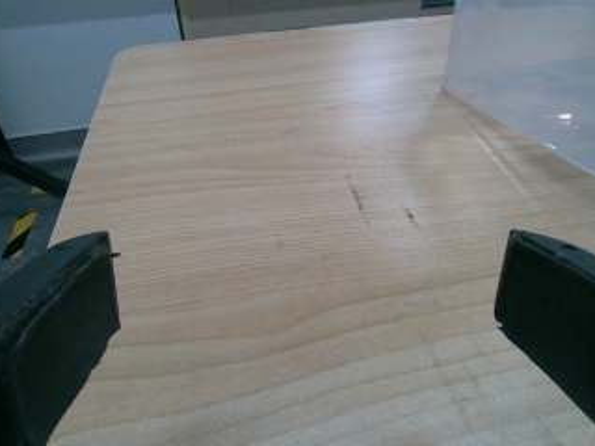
Work out which of point column 465, row 64 and point column 333, row 406 is closer to the camera.
=> point column 333, row 406
Work out which of point column 257, row 175 and point column 296, row 131 is closer to the camera.
=> point column 257, row 175
Work out which of point column 160, row 209 and point column 287, row 78 is closer to the camera.
=> point column 160, row 209
camera to point column 417, row 190 distance pls
=> around 28.6 cm
Measure how far point column 417, row 190 and point column 296, row 131 are from each other.
=> around 11.7 cm
How far do you reckon point column 465, row 64 is from point column 333, row 406?
=> around 31.4 cm
